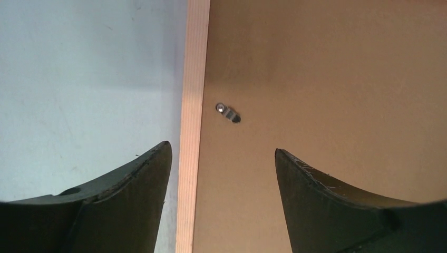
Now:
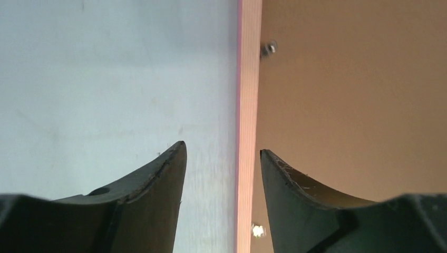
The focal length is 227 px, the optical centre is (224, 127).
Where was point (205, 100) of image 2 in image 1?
hidden
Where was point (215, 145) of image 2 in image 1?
hidden
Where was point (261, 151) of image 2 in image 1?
on the gripper
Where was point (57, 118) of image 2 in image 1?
out of view
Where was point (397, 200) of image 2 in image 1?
on the gripper
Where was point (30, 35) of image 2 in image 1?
out of view
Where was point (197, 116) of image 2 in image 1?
hidden
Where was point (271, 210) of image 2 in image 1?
on the gripper
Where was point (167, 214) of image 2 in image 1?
on the gripper
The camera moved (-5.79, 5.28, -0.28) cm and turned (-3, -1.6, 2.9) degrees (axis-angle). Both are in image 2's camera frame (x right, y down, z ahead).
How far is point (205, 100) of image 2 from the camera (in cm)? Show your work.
Match in image 1: hidden, so can't triangulate
Depth ≈ 20.5 cm
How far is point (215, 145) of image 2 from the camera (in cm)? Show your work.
Match in image 1: hidden, so can't triangulate
Depth ≈ 22.1 cm
